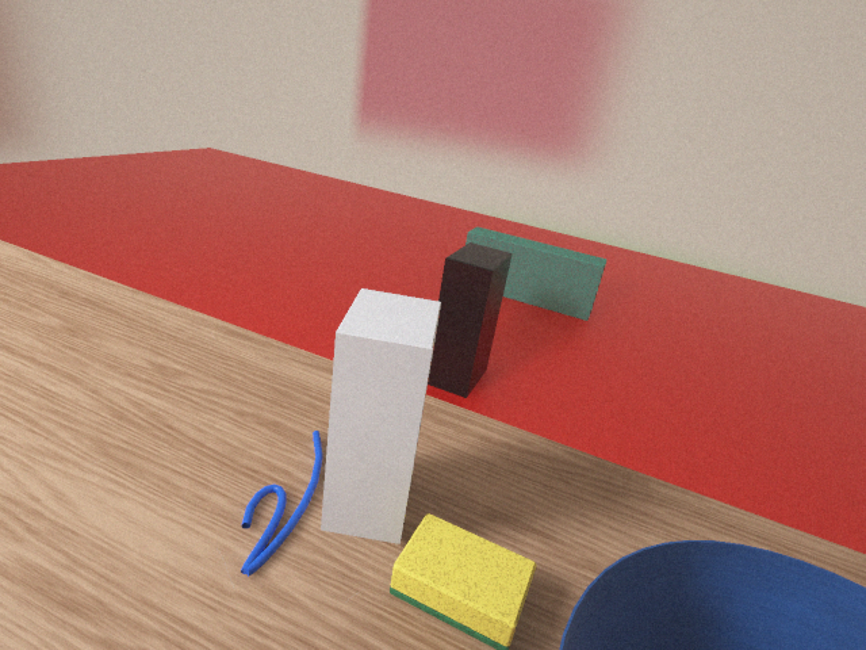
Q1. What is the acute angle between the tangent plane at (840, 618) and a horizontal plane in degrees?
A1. 78

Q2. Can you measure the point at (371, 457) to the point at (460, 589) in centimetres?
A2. 11

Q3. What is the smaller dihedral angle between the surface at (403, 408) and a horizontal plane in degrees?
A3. 90

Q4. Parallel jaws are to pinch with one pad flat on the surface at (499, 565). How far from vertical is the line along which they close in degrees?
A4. 0

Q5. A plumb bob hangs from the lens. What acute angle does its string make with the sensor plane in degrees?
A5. 25

